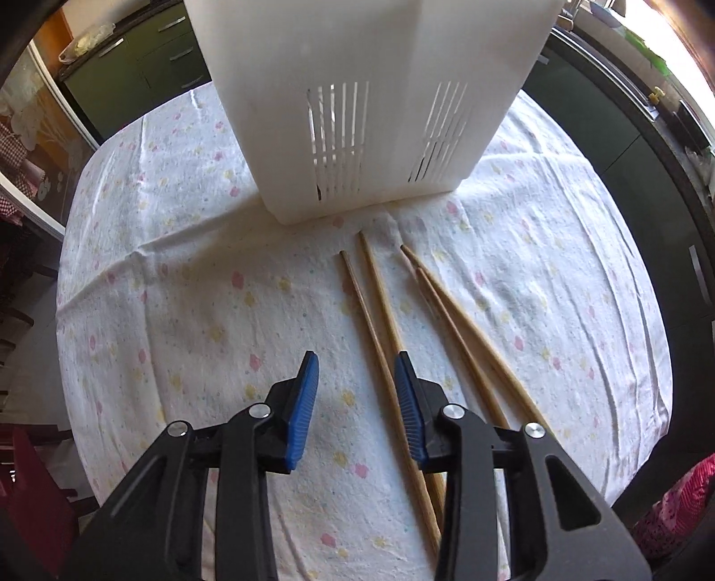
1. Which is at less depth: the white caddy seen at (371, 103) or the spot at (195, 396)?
The white caddy seen at (371, 103)
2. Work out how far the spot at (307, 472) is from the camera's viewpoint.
12.6 cm
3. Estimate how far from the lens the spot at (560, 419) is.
13.6 cm
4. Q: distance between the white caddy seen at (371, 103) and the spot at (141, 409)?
21.4 cm
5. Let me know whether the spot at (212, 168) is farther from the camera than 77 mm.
Yes
